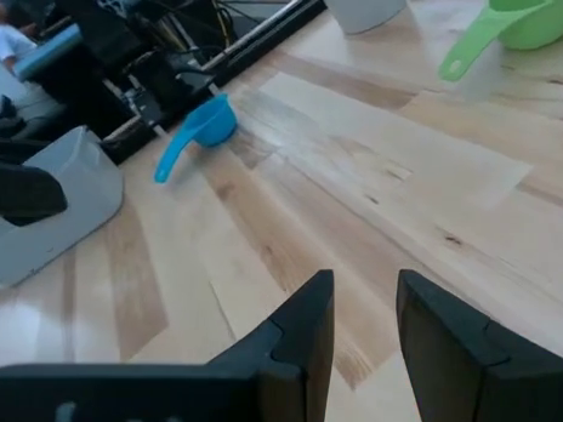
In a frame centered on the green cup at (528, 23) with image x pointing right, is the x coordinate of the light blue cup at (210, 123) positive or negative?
negative

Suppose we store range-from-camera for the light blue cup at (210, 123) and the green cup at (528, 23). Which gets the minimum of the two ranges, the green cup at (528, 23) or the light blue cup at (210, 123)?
the green cup

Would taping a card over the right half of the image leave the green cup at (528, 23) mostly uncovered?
no

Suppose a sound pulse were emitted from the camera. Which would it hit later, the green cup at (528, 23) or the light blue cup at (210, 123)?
the light blue cup

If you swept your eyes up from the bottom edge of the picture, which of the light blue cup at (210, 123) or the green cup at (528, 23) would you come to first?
the light blue cup

